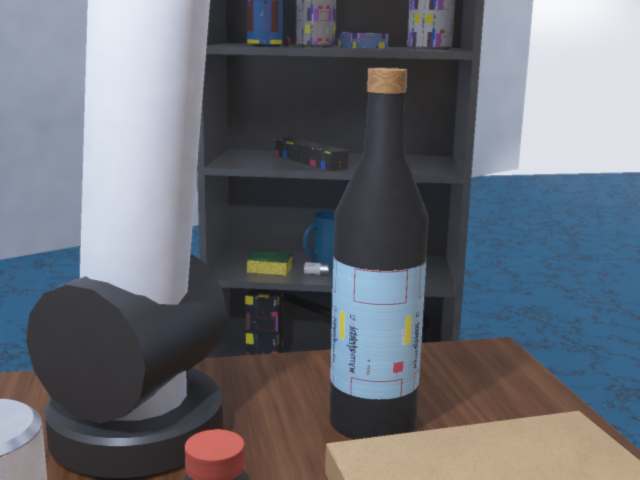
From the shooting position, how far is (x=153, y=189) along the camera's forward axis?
54.1 centimetres

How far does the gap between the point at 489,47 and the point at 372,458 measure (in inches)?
192.57

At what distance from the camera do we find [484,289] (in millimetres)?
3029

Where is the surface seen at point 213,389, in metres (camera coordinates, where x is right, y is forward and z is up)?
(-0.090, 0.646, -0.126)

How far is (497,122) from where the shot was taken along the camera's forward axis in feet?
17.525

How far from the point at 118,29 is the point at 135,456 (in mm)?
307

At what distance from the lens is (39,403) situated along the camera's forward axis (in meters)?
0.689

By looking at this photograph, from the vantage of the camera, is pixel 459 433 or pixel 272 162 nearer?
pixel 459 433

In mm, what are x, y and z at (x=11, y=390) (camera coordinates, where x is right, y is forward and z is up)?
(-287, 712, -140)

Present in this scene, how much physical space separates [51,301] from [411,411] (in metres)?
0.303

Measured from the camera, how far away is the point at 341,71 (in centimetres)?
168.5

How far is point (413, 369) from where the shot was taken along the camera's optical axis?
0.632 meters

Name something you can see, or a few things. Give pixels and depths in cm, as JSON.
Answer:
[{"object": "bottle", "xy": [378, 277], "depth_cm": 59.6}]

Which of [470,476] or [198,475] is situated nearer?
[198,475]

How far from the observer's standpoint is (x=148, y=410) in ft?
1.953

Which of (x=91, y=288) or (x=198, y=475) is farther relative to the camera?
(x=91, y=288)

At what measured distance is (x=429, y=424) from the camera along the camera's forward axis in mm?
666

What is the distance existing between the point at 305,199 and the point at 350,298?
117.0cm
